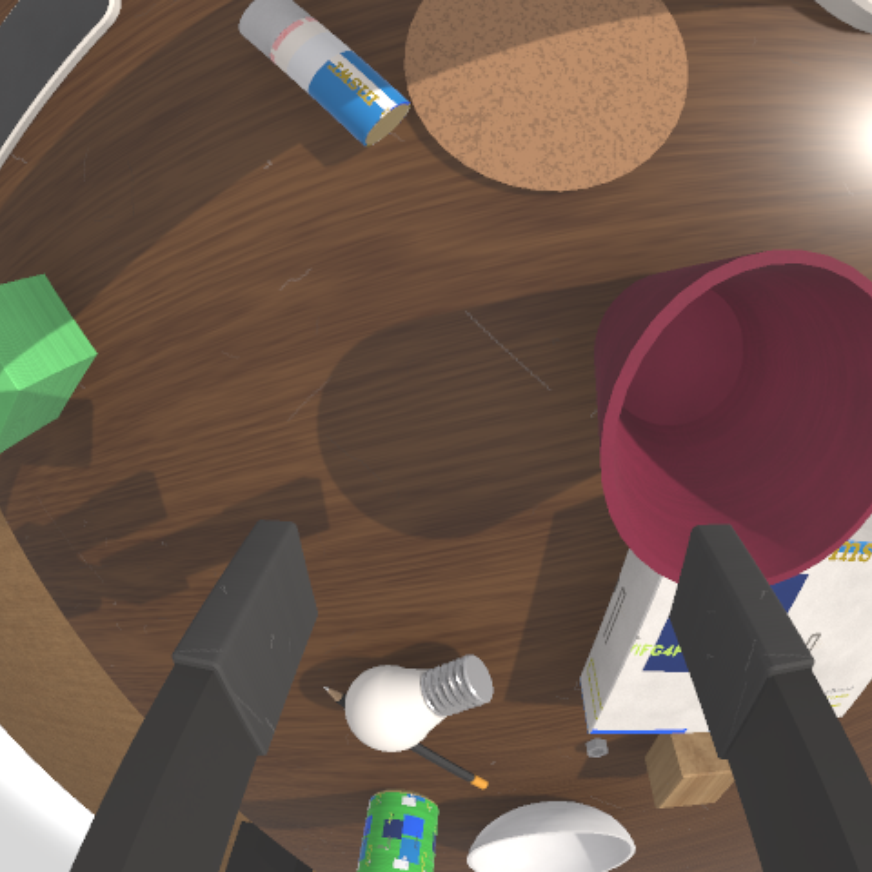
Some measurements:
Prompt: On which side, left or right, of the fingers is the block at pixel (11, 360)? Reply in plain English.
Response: Relative to the end effector, the block at pixel (11, 360) falls on the left.

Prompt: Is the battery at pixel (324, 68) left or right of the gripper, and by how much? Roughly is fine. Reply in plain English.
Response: The left/right displacement of the battery at pixel (324, 68) relative to the tool tip is 5 cm left.

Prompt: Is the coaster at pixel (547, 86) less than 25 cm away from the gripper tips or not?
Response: yes

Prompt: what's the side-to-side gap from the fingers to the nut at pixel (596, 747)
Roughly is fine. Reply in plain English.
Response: For the fingers to line up with the nut at pixel (596, 747), the hand should shift 6 cm right.

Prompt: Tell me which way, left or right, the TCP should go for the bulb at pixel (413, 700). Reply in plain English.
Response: In this image, the bulb at pixel (413, 700) sits on the gripper's left.

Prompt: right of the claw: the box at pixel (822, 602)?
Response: yes

